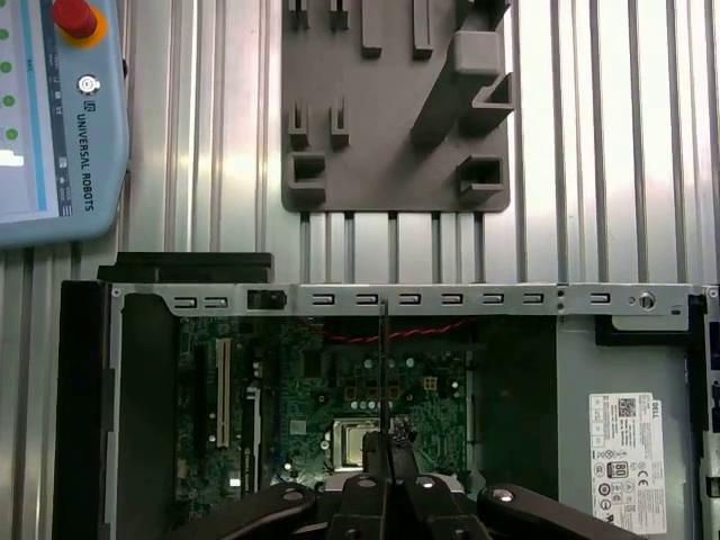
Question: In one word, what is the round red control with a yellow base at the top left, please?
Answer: Button

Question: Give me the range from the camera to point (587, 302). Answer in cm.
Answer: 24

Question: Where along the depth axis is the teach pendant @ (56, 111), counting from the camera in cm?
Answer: 36

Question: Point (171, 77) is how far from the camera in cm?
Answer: 40

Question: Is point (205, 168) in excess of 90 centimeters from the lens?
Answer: Nope

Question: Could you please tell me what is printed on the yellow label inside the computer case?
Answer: The label inside the case is white rather than yellow, and it has the Dell name printed on it.

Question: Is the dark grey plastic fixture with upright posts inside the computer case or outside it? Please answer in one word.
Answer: Outside

